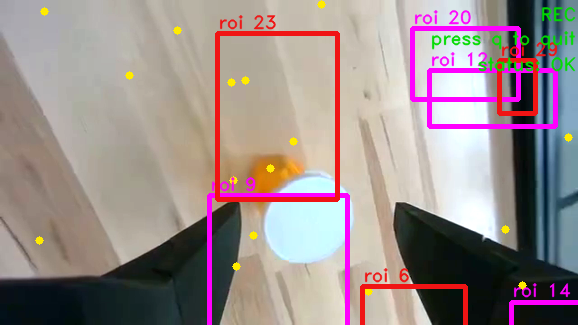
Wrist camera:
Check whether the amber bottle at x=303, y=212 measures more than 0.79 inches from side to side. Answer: yes
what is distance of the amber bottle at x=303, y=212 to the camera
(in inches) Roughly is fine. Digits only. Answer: 5
